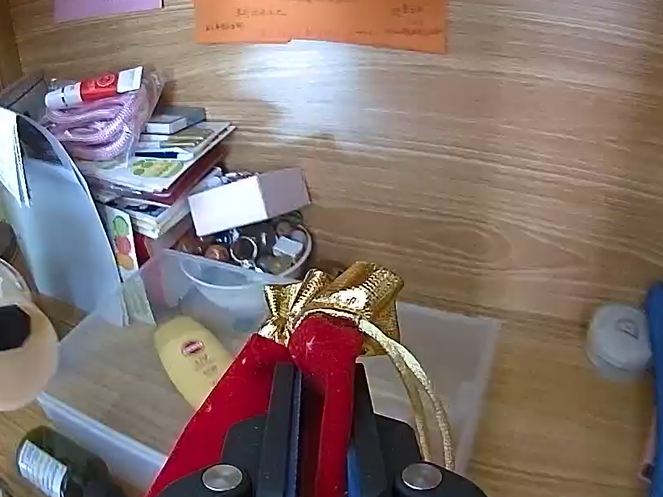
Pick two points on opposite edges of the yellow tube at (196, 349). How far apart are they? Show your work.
True size: about 4.7 cm
Edges: (166, 376), (214, 335)
Size in pixels = sqrt((214 - 166)^2 + (376 - 335)^2) = 63 px
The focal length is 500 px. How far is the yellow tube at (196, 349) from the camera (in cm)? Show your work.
Distance = focal length * true size / size in pixels = 500 * 4.7 / 63 = 37.3 cm
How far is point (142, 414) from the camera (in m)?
0.342
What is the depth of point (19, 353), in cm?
19.0
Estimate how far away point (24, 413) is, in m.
0.339
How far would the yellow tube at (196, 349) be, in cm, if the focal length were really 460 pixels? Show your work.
Distance = focal length * true size / size in pixels = 460 * 4.7 / 63 = 34.3 cm
